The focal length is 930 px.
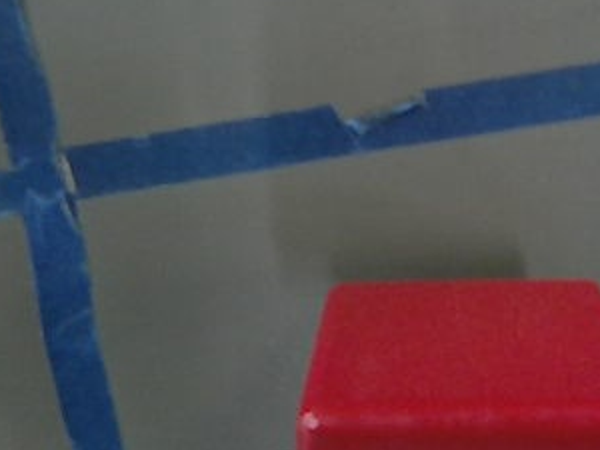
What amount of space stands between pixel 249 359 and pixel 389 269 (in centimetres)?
3.2

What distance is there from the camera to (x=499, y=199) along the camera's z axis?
0.555 feet

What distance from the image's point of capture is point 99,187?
173 mm

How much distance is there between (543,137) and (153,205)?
0.072 meters

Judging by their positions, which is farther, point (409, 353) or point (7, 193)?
point (7, 193)

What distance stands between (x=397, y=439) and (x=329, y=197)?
55 mm

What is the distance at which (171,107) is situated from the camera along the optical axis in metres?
0.168

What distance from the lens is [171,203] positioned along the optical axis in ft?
0.569

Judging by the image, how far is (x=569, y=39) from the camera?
6.31 inches

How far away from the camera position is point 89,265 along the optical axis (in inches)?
6.99

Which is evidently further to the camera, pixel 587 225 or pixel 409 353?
pixel 587 225

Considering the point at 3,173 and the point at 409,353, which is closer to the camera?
the point at 409,353

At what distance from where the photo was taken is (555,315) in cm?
15.6

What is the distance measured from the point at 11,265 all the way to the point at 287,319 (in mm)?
52

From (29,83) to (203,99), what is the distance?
31 millimetres

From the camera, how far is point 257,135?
169 millimetres

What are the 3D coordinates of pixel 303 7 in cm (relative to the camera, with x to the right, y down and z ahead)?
(0.0, -3.8, 16.2)

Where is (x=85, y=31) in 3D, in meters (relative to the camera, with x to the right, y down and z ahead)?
(-0.037, -0.034, 0.166)

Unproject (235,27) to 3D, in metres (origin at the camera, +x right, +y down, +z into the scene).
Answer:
(-0.011, -0.035, 0.164)

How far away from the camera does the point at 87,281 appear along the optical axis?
179 mm
